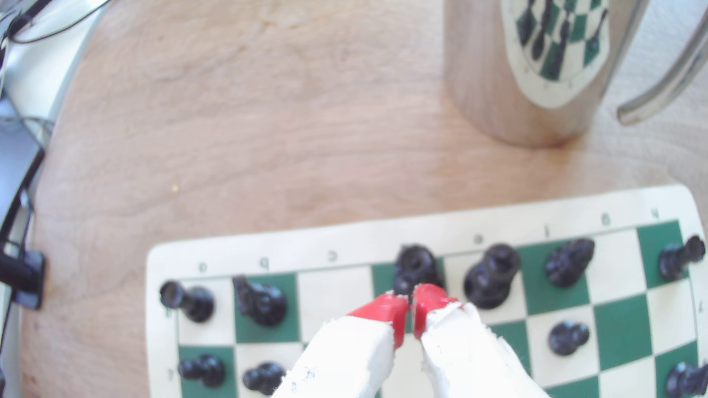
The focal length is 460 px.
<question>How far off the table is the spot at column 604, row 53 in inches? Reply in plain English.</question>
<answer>It's 3.3 inches up.</answer>
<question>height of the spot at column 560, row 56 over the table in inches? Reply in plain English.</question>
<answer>It's 3.2 inches up.</answer>
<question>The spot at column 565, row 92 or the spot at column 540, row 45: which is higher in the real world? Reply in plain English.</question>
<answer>The spot at column 540, row 45 is higher.</answer>
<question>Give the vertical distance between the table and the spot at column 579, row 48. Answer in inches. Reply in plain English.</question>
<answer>It's 3.5 inches up.</answer>
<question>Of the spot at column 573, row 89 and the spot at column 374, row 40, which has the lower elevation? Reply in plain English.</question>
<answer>It's the spot at column 374, row 40.</answer>
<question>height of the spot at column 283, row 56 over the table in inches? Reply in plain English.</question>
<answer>It's 0.0 inches up.</answer>
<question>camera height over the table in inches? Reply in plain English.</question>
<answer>It's 8.9 inches up.</answer>
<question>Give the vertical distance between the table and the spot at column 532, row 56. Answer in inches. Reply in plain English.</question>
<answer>Its height is 3.0 inches.</answer>
